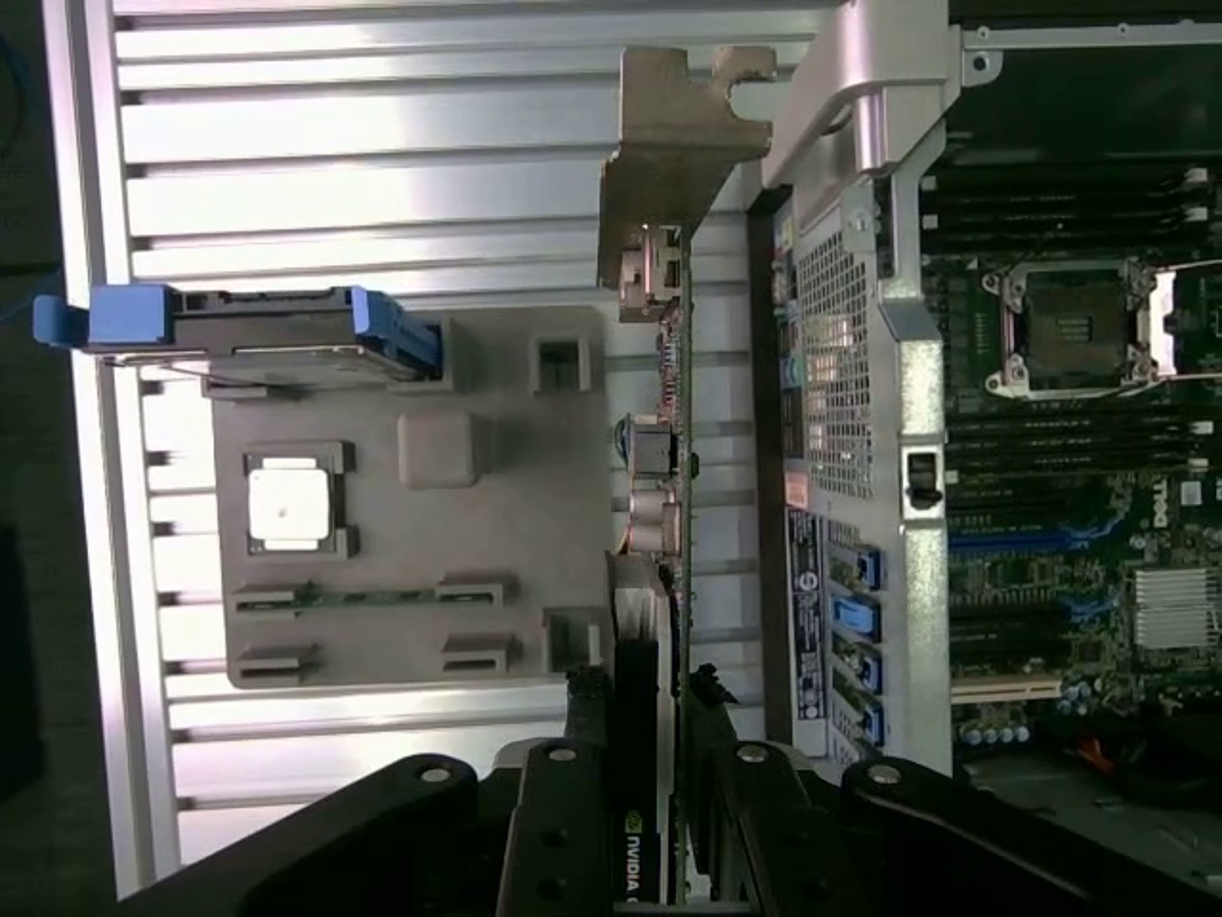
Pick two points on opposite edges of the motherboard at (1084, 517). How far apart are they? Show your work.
Physical size ≈ 30.6 cm
Edges: (1068, 166), (1093, 712)
Size in pixels = sqrt((1093 - 1068)^2 + (712 - 166)^2) = 547 px
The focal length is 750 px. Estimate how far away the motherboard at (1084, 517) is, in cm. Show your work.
Distance = focal length * physical size / size in pixels = 750 * 30.6 / 547 = 42.0 cm
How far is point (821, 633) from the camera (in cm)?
41.9
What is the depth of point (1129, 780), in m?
0.370
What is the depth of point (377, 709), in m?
0.429
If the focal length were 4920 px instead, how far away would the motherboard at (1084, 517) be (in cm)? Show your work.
Distance = focal length * physical size / size in pixels = 4920 * 30.6 / 547 = 275.2 cm
